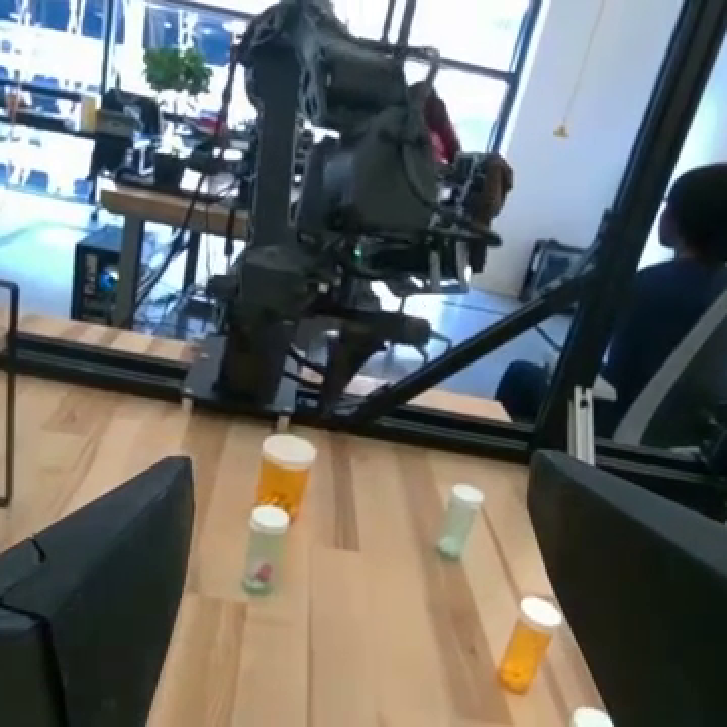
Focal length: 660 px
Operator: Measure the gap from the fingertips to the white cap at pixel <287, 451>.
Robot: about 436 mm
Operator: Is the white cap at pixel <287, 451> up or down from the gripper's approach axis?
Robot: down
